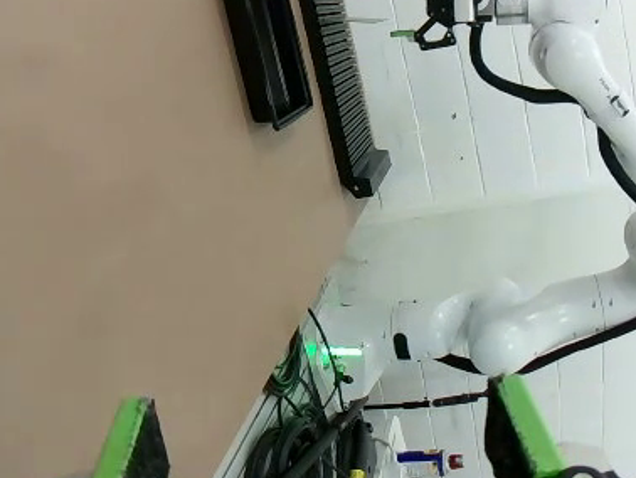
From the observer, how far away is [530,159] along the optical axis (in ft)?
6.510

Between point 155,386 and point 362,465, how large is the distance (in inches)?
34.89

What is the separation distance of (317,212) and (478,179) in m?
1.383

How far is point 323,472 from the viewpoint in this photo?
1.018m

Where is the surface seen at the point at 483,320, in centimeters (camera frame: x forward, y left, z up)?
(102.8, -28.8, -14.4)

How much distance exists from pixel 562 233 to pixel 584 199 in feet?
0.468

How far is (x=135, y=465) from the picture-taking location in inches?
4.48

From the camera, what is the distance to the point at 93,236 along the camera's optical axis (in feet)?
1.255

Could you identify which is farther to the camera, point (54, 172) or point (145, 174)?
point (145, 174)

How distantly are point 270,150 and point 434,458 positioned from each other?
2.938 feet

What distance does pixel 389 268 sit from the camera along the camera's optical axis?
7.371ft

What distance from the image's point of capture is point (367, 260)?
2.263m

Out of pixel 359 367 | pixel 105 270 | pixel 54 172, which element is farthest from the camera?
pixel 359 367

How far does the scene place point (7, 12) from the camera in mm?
313

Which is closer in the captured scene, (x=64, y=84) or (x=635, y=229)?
(x=64, y=84)

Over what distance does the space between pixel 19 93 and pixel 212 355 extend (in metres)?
0.276

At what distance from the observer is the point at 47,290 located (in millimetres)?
337

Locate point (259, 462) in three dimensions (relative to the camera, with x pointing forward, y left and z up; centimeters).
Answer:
(84.4, 8.6, -32.5)

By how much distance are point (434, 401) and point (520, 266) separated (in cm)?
61.0

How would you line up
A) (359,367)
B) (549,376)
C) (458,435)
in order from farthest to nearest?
1. (458,435)
2. (549,376)
3. (359,367)

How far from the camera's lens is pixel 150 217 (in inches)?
17.60

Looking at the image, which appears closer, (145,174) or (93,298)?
(93,298)

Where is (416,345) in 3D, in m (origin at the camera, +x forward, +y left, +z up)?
(1.083, -0.177, -0.195)
